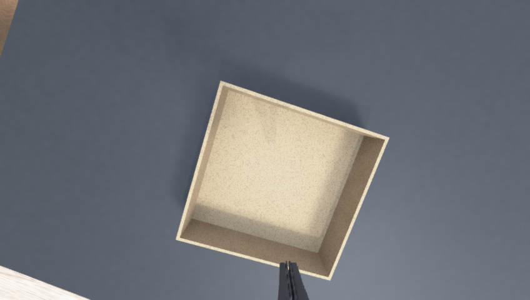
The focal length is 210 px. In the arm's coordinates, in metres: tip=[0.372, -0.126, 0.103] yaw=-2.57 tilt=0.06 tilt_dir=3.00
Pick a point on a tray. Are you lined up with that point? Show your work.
Tray: pixel (278, 182)
Where the gripper would land: (273, 199)
Error right in the picture ≈ 0.004 m
Error up in the picture ≈ 0.016 m
Picture right, in the arm's axes = (cos(yaw), sin(yaw)) = (cos(-2.57), sin(-2.57)) = (-0.841, -0.541)
Picture up, in the arm's axes = (-sin(yaw), cos(yaw)) = (0.541, -0.841)
Move = error right * picture right + error up * picture up = 0.004 * (-0.841, -0.541) + 0.016 * (0.541, -0.841) = (0.005, -0.016) m
New position = tip + move = (0.372, -0.126) + (0.005, -0.016) = (0.377, -0.142) m
Distance to move = sqrt(0.005^2 + (-0.016)^2) = 0.017 m
Lined up (within 0.02 m)? 0.017 < 0.02, so yes
